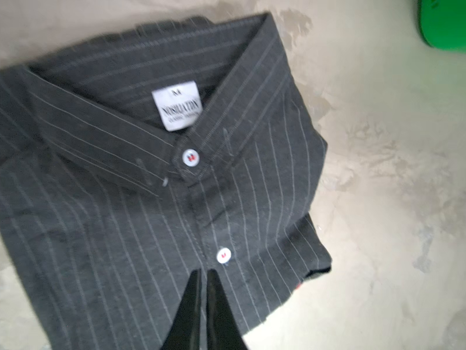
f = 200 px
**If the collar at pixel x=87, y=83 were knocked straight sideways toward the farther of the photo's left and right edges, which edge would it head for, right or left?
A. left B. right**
B

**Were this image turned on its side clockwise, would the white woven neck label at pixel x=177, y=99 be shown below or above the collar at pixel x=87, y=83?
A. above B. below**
B

